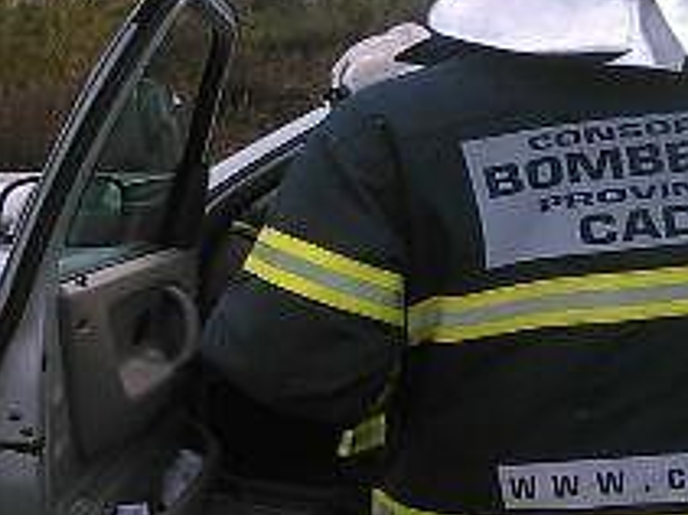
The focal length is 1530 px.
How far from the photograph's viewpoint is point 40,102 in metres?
9.54

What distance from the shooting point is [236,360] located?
1767 millimetres

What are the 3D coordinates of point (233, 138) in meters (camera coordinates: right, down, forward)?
(-0.50, -0.53, 6.81)

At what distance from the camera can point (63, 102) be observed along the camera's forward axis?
31.1ft

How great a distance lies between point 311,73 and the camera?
1071 cm

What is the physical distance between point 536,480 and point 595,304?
22 cm

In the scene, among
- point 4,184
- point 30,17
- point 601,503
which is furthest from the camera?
point 30,17

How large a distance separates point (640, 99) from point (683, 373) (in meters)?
0.31

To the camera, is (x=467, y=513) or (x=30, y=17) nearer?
(x=467, y=513)

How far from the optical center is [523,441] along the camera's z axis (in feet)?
5.85

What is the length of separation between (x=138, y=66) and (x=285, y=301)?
0.85 meters

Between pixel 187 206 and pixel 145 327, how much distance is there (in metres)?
0.42

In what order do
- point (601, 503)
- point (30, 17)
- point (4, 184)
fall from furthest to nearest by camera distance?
point (30, 17) → point (4, 184) → point (601, 503)

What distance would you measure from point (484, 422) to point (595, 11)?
1.58 ft

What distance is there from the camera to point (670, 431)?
5.79 ft

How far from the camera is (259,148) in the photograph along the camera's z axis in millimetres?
3691

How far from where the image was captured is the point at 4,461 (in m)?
2.37

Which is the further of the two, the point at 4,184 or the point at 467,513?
the point at 4,184

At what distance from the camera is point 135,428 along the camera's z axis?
2.78 meters

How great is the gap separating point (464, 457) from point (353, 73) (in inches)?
62.0

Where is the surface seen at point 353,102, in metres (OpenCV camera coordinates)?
(0.01, -0.18, 1.79)

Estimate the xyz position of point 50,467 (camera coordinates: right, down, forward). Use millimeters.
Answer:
(-470, 337, 2414)
